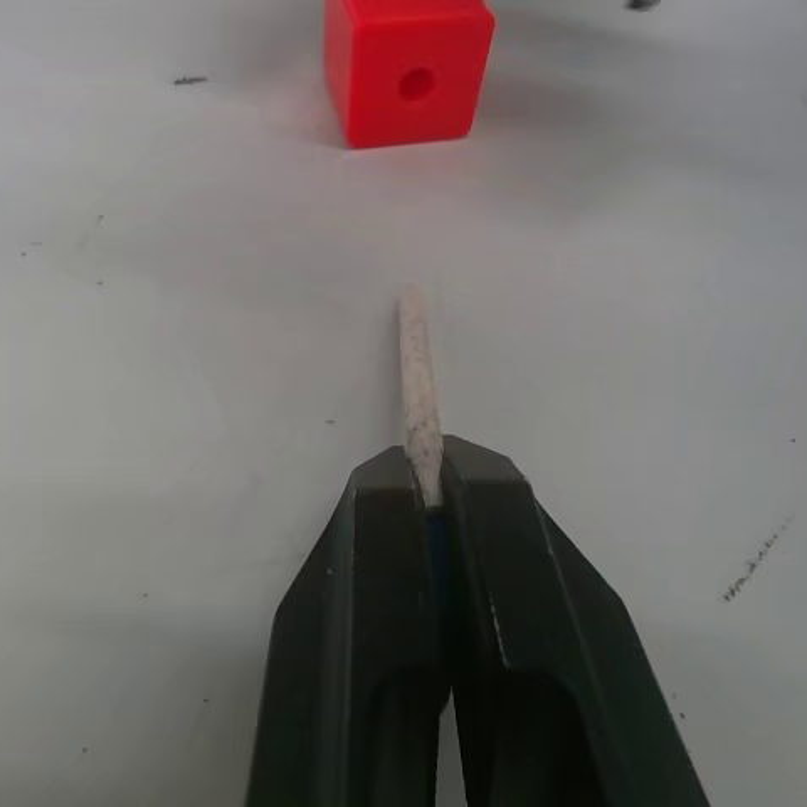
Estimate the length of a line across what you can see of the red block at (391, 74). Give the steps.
Physical size ≈ 3.6 cm
Endpoints: (325, 74), (485, 74)
Size in pixels = 485 - 325 = 160 px
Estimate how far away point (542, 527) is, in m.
0.07
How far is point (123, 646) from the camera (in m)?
0.09
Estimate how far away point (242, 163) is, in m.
0.14
